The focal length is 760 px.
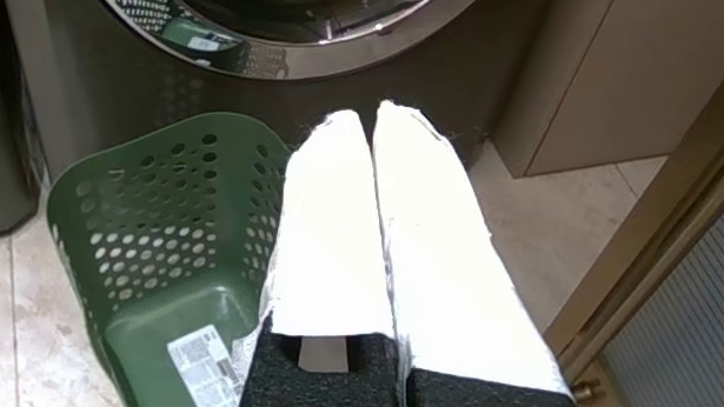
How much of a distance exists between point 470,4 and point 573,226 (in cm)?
44.7

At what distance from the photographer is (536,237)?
118.1cm

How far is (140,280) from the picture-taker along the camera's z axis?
986 mm

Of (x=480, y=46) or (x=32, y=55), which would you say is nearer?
(x=32, y=55)

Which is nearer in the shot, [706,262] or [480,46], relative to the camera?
[706,262]

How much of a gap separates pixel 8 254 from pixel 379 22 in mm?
623

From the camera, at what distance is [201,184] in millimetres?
924

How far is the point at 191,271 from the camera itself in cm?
103.0

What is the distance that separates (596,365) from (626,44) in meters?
0.423

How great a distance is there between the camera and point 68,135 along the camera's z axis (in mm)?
926

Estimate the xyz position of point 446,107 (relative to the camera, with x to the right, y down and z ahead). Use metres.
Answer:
(0.113, -0.136, 1.066)

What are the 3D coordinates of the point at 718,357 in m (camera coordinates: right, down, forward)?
(0.360, 0.155, 0.807)

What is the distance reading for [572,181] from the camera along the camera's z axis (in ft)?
4.097

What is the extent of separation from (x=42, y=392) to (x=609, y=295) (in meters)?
0.706

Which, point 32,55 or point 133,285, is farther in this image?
point 133,285

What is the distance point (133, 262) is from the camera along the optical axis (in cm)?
95.0

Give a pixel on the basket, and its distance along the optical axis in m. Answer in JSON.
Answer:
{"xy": [151, 244], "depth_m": 0.949}

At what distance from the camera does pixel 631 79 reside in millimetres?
1094
